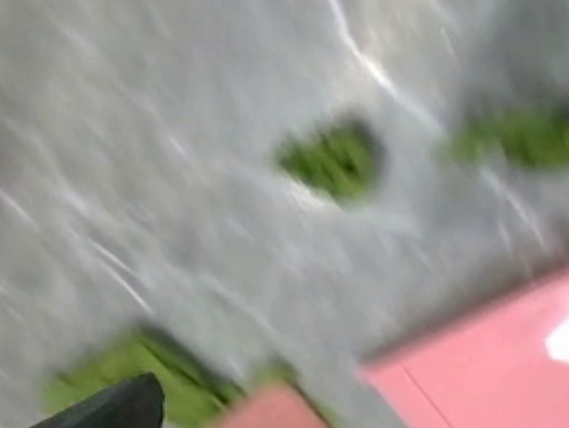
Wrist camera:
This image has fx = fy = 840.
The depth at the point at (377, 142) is thirty centimetres.
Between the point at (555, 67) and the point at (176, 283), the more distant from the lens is the point at (176, 283).
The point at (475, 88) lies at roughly twenty-eight centimetres from the camera.
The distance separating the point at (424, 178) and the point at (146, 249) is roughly eleven centimetres.
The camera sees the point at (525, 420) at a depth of thirty-one centimetres.
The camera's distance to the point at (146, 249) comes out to thirty-three centimetres.
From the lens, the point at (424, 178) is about twenty-nine centimetres away.
